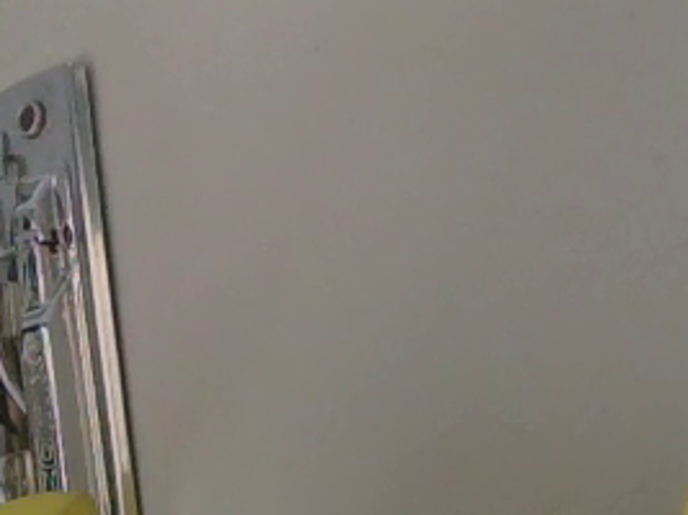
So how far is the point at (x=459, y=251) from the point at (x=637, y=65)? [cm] 2.8 cm.
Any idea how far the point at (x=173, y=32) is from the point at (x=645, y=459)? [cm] 8.5 cm.
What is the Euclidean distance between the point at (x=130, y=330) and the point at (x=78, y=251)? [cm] 1.5 cm.
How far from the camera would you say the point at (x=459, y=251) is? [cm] 11.3 cm.
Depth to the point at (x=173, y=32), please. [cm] 14.1 cm.
